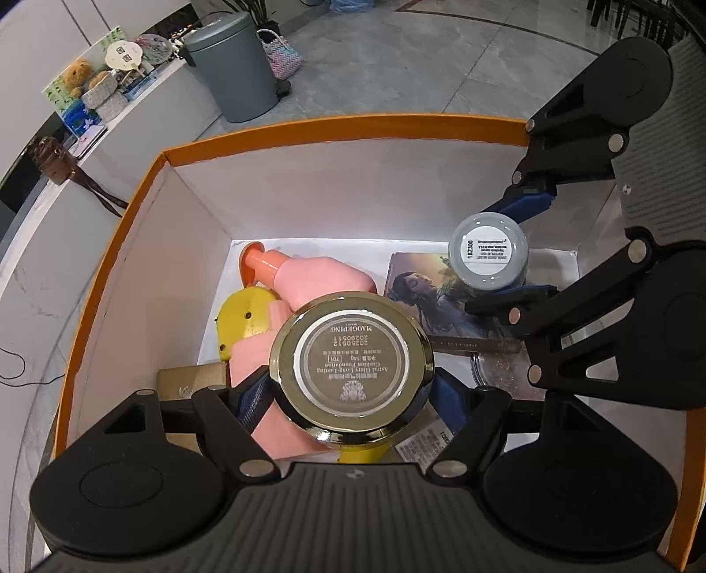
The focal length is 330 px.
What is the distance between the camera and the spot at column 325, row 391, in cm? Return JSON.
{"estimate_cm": 11.3}
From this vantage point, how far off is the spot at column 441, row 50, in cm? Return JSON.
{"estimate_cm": 107.8}
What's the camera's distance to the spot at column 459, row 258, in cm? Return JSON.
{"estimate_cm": 14.0}
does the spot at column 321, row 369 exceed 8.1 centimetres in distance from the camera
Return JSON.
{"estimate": true}
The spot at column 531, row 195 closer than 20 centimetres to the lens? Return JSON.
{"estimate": true}
